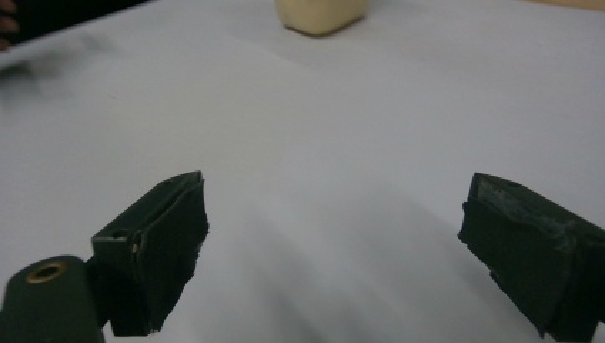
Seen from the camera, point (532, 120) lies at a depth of 8 in.
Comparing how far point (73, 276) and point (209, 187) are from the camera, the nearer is point (73, 276).
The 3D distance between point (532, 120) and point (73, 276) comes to 9 in.
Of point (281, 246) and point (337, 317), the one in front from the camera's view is point (337, 317).
